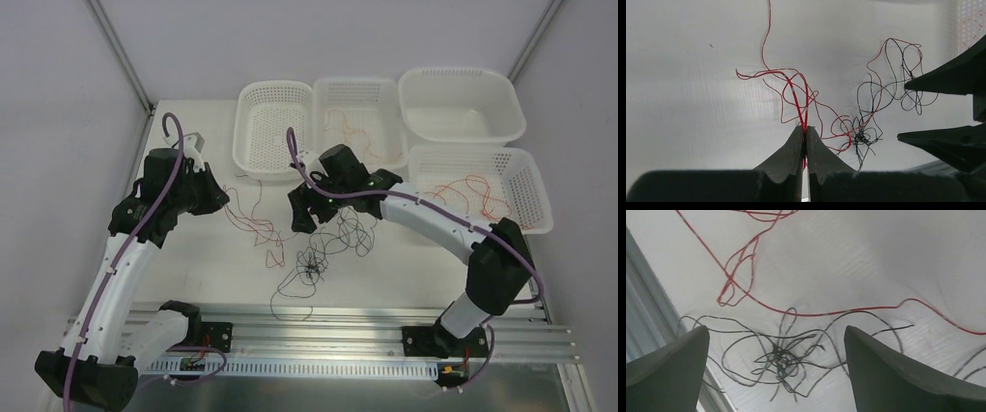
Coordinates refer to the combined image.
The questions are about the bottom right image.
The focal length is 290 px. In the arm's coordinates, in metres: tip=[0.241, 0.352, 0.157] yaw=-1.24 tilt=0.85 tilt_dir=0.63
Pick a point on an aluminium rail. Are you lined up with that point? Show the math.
Aluminium rail: at (637, 271)
Spot straight below the gripper: (822, 311)
Offset right in the image ≈ -0.236 m
Offset up in the image ≈ 0.043 m
Image right, in the arm's axes = (cos(yaw), sin(yaw)) = (cos(-1.24), sin(-1.24)) = (0.325, -0.946)
Image up, in the arm's axes = (-sin(yaw), cos(yaw)) = (0.946, 0.325)
Move = offset right × image right + offset up × image up = -0.236 × (0.325, -0.946) + 0.043 × (0.946, 0.325) = (-0.036, 0.237) m
Goal = tip + move = (0.241, 0.352) + (-0.036, 0.237) = (0.205, 0.589) m
Length of the move = √((-0.036)² + 0.237²) = 0.240 m
Lined up (within 0.02 m)? 0.240 ≥ 0.02, so no
